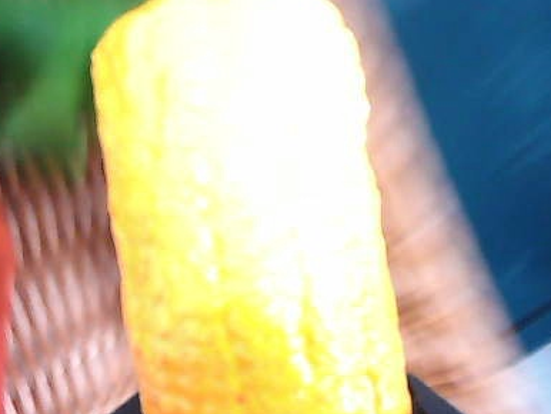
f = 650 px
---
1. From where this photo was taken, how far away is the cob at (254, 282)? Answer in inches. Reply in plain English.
The camera is 3.3in from the cob at (254, 282).
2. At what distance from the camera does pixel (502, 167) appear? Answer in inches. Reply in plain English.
10.7in.
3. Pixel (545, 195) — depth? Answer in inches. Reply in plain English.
Its depth is about 10.8in.
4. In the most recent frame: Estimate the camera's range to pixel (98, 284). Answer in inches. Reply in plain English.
I'd say 8.2in.
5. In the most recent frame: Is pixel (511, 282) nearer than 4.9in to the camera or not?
No.
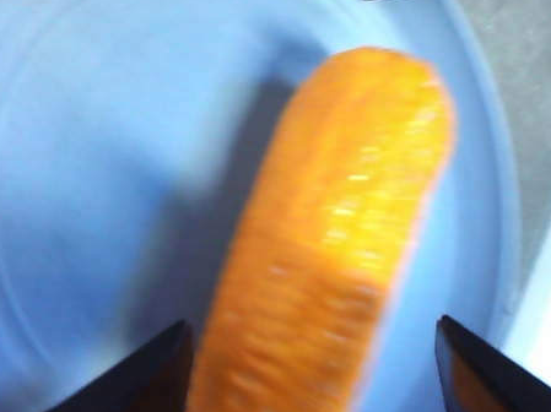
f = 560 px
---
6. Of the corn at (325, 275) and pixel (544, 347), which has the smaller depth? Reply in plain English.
The corn at (325, 275).
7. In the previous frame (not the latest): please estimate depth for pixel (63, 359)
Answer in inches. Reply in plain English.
Approximately 8.0in.
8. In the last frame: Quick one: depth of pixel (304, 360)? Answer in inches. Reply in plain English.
About 6.6in.
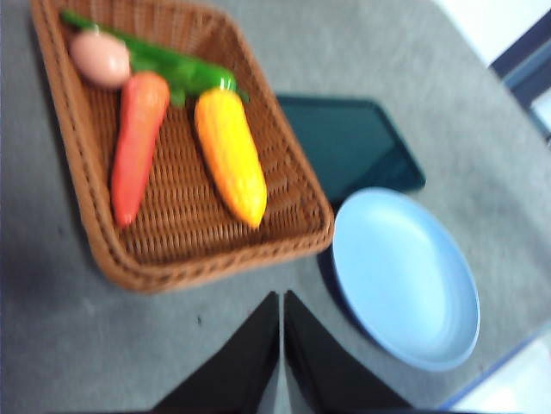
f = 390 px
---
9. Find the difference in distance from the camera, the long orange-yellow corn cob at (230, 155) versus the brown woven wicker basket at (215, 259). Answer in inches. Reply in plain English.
It's 2.9in deeper.
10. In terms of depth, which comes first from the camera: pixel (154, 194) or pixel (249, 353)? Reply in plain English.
The closer one is pixel (249, 353).
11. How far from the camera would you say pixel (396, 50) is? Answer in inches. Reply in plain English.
30.5in or so.
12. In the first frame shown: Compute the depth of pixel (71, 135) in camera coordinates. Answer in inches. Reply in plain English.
I'd estimate 7.6in.
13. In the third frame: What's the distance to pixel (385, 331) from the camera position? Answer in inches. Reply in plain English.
Maybe 15.5in.
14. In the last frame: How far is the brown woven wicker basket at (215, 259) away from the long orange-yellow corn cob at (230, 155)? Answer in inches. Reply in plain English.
Around 4.4in.
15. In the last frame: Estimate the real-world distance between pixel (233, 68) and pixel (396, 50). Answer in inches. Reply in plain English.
18.4in
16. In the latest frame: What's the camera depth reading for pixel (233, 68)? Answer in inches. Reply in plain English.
The camera is 17.0in from pixel (233, 68).
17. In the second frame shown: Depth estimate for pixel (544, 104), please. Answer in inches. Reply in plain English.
Depth: 14.3in.
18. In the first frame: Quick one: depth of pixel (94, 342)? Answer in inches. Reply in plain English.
I'd say 8.1in.
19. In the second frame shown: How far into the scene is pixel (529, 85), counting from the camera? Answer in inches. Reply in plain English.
Close to 14.1in.
